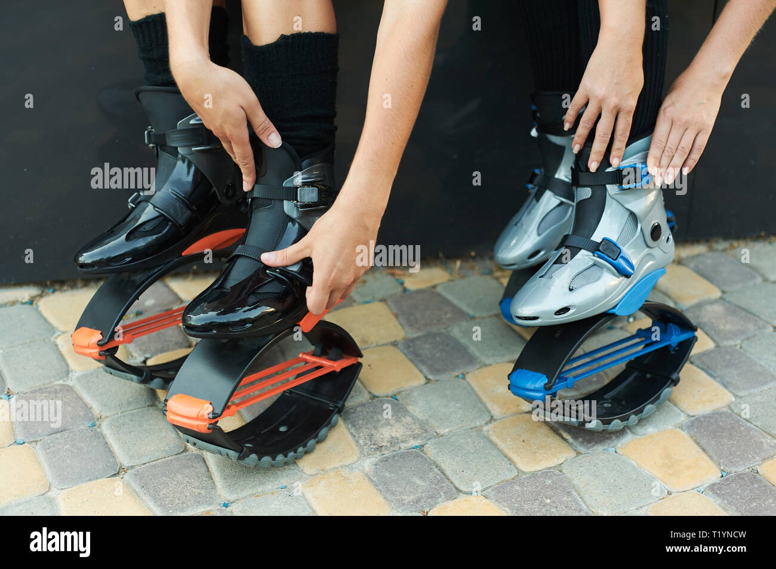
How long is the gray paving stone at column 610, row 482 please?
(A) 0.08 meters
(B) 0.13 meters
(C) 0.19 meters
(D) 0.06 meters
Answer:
(B) 0.13 meters
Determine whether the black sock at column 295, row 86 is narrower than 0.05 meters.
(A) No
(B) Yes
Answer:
(A) No
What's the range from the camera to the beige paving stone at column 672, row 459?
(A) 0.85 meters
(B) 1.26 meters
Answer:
(B) 1.26 meters
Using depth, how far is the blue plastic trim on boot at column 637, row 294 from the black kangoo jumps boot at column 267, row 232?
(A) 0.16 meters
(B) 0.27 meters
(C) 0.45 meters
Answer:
(C) 0.45 meters
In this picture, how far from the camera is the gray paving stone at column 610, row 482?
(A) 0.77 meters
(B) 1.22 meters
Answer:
(B) 1.22 meters
